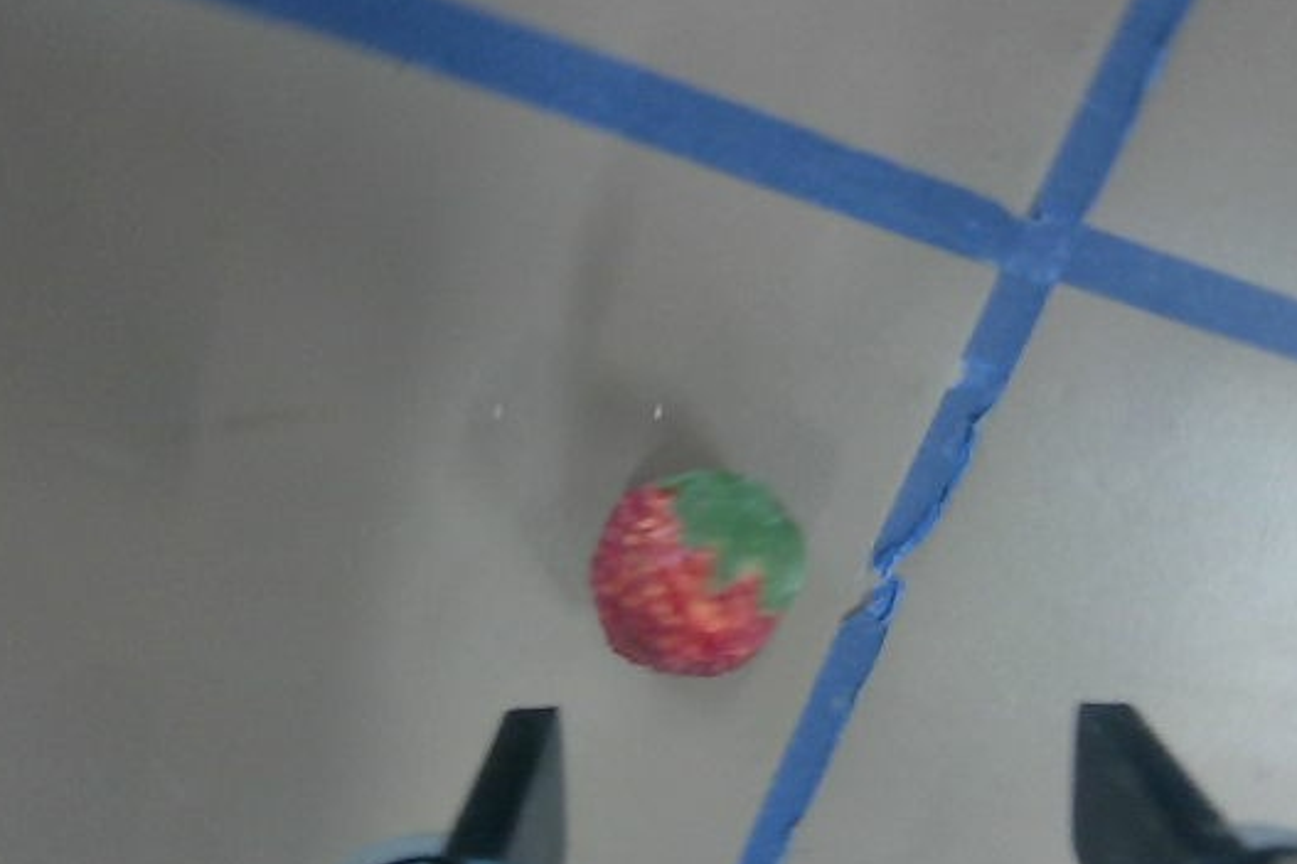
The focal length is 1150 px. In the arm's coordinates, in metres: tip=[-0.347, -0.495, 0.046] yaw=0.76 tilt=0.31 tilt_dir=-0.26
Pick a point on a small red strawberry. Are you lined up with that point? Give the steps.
Small red strawberry: at (697, 569)
Where the gripper would land: (773, 617)
Gap right in the picture ~ -0.013 m
Gap up in the picture ~ 0.011 m
Picture right, in the arm's axes = (cos(yaw), sin(yaw)) = (cos(0.76), sin(0.76)) = (0.725, 0.689)
Picture up, in the arm's axes = (-sin(yaw), cos(yaw)) = (-0.689, 0.725)
Move = gap right * picture right + gap up * picture up = -0.013 * (0.725, 0.689) + 0.011 * (-0.689, 0.725) = (-0.017, -0.001) m
Goal = tip + move = (-0.347, -0.495) + (-0.017, -0.001) = (-0.364, -0.496) m
Length of the move = sqrt((-0.017)**2 + (-0.001)**2) = 0.017 m
Lined up (within 0.02 m)? 0.017 < 0.02, so yes
